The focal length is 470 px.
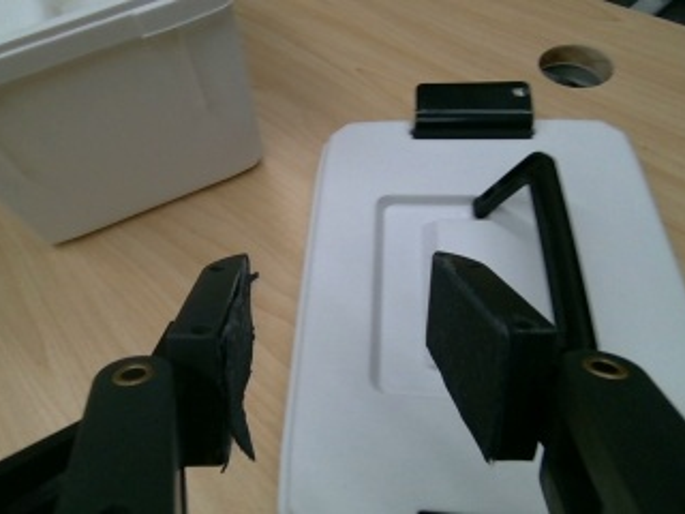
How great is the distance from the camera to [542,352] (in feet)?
0.238

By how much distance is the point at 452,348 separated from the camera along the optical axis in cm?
9.2

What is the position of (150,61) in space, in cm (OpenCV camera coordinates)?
(-9.2, -9.4, 21.5)

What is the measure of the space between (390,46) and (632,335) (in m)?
0.273

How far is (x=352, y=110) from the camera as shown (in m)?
0.338

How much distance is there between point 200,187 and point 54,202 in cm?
8.6

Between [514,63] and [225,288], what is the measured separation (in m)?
0.342

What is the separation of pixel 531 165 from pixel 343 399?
132 millimetres

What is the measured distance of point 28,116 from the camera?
0.207 meters

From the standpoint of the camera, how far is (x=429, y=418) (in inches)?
7.86

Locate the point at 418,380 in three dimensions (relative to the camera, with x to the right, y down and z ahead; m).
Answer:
(0.034, 0.055, 0.213)

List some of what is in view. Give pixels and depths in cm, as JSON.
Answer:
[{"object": "box", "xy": [67, 110], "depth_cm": 21.3}, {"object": "lid", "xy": [418, 170], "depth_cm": 27.0}]

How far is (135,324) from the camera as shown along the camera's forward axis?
0.254 metres

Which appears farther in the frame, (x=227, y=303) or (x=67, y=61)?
(x=67, y=61)

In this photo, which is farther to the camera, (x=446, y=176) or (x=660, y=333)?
(x=446, y=176)

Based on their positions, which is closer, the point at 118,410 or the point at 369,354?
the point at 118,410

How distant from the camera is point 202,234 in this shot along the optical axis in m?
0.285

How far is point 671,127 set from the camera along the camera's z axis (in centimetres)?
31.2
